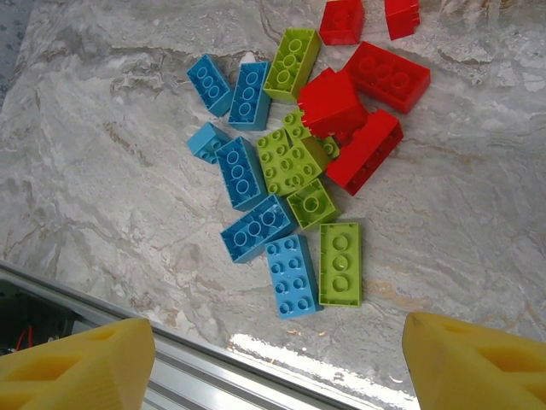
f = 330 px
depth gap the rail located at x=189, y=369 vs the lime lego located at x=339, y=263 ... 0.05m.
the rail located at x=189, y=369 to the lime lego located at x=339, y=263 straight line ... 0.18m.
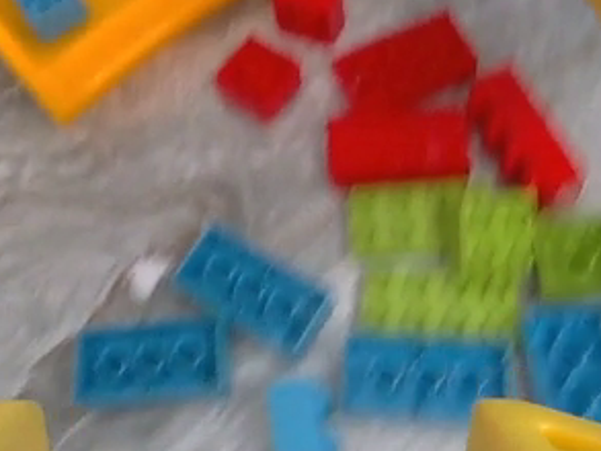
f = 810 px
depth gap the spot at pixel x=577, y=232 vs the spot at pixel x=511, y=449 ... 0.26m.
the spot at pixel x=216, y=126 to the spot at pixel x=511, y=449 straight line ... 0.34m.
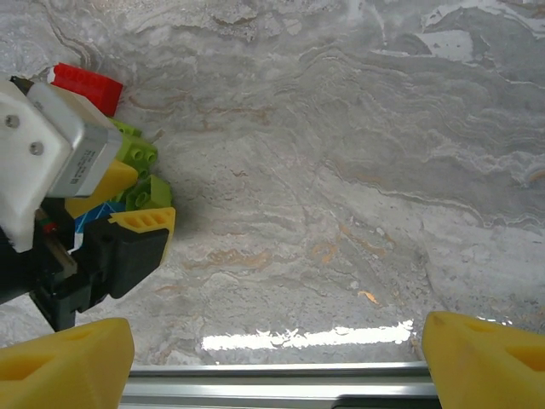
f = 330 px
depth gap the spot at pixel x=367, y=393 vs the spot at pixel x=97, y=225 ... 0.04m.
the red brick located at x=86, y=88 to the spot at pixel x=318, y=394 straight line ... 0.32m.
